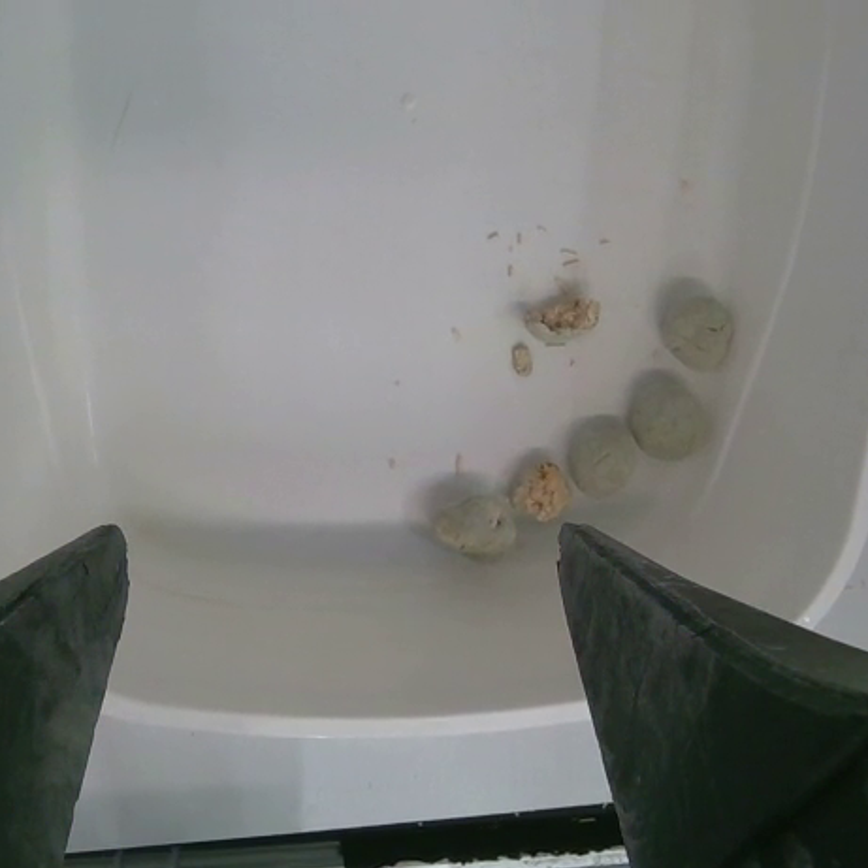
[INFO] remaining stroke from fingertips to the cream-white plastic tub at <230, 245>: 18.2 centimeters
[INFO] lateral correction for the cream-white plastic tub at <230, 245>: 4.8 centimeters left
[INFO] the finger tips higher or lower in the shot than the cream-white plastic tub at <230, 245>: lower
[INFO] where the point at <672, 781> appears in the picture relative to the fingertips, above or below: below
